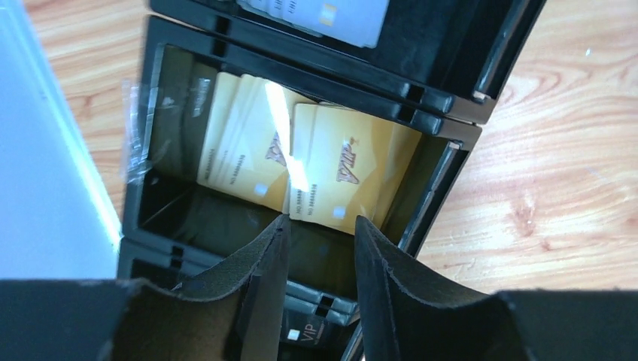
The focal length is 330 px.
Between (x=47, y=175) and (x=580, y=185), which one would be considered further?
(x=47, y=175)

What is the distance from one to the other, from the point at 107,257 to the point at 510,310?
0.376 meters

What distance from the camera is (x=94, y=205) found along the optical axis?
30.8 cm

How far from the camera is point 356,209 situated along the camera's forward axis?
0.242 m

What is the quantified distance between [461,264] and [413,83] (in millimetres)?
175

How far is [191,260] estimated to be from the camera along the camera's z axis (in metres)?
0.183

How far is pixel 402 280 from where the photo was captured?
78mm

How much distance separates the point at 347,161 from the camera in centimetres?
22.8

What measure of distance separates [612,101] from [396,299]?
0.784 feet

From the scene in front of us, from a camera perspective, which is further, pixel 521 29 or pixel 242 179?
pixel 242 179

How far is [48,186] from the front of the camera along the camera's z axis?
27.2 centimetres

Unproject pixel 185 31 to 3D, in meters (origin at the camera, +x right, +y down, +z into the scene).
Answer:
(-0.061, -0.067, 0.142)

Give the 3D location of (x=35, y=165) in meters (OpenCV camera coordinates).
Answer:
(-0.238, -0.015, 0.264)

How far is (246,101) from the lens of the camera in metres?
0.220

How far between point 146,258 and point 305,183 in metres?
0.110

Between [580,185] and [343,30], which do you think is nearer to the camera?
[343,30]

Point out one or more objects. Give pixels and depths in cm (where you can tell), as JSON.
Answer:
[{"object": "dark card", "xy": [301, 331], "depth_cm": 28.3}, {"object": "pale card", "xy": [323, 11]}]

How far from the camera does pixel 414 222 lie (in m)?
0.201
